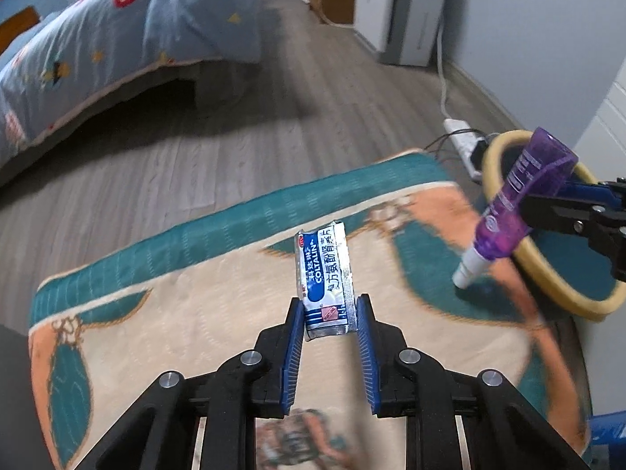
1. Someone sees this photo reflected in a mirror. Which half, left or right, should they look at to find the bottle at (512, 207)?
[1] right [2] left
[2]
2. If the image were rotated 180 degrees in its own plane, which side of the flat blue-and-white foil sachet at (325, 283) would the bottle at (512, 207) be on, left or right?
[1] right [2] left
[2]
